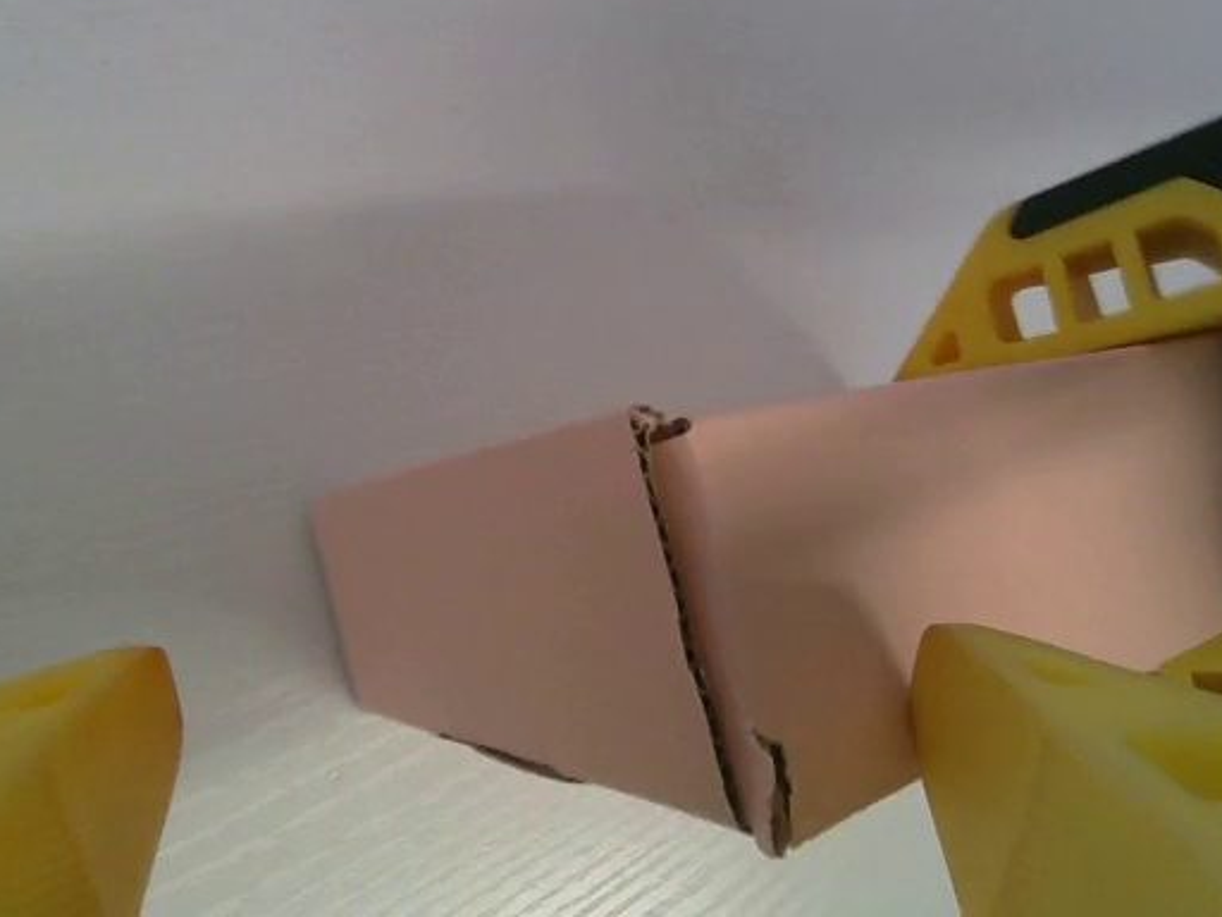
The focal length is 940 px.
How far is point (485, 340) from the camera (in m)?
0.203
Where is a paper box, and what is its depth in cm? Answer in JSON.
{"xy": [516, 607], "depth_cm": 11.4}
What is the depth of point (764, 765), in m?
0.086
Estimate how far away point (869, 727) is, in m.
0.092
